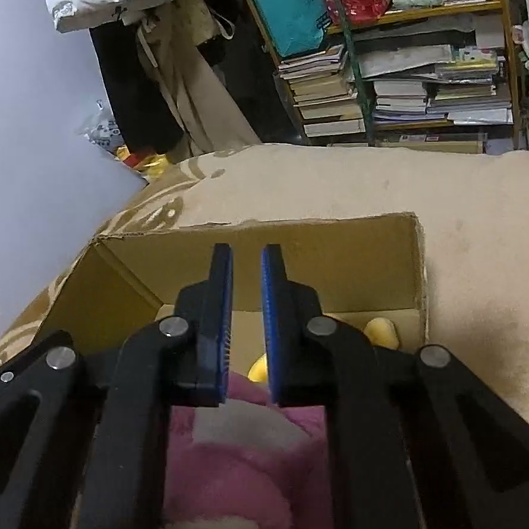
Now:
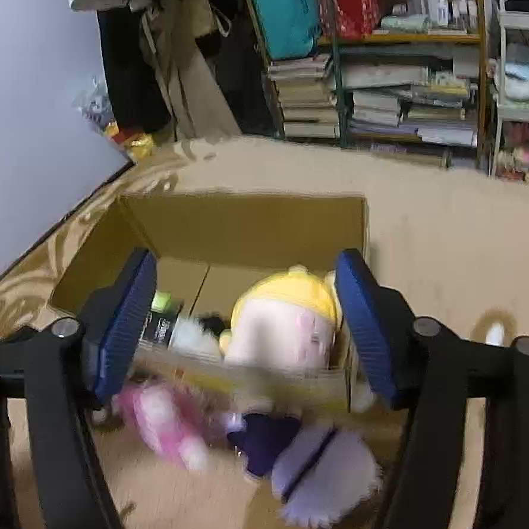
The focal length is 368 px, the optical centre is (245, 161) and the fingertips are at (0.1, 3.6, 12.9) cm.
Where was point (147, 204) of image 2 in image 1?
[132, 245]
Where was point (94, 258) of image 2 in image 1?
[73, 314]
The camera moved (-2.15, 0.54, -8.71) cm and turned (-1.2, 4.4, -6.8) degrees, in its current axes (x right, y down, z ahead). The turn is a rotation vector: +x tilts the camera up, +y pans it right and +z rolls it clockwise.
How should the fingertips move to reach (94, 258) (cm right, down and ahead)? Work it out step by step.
In image 1: (73, 314)
Lens distortion: too large to triangulate
Depth by eye ≈ 32.1 cm
Right of the camera ≈ -14.4 cm
Down from the camera ≈ 9.3 cm
From the fingertips = (right, down, depth) - fingertips = (-14.4, 9.3, 32.1) - (0.1, 3.6, 12.9) = (-14.5, 5.7, 19.2) cm
Between the fingers? no
